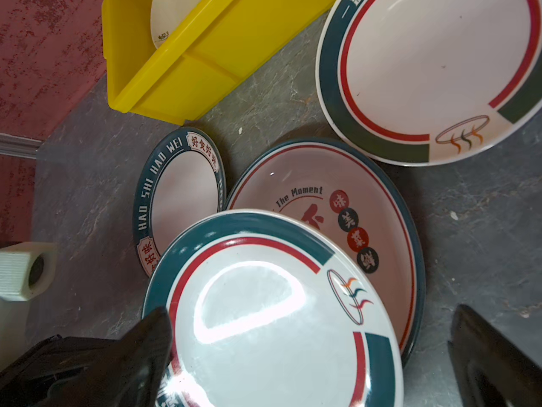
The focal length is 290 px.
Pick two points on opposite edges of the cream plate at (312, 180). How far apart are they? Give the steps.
True span: about 16.7 cm
Edge pixels: (264, 153), (424, 294)
Span in the image = sqrt((424 - 264)^2 + (294 - 153)^2) = 213 px
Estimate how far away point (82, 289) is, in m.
0.476
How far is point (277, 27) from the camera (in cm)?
28.3
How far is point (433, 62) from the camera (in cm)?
22.0
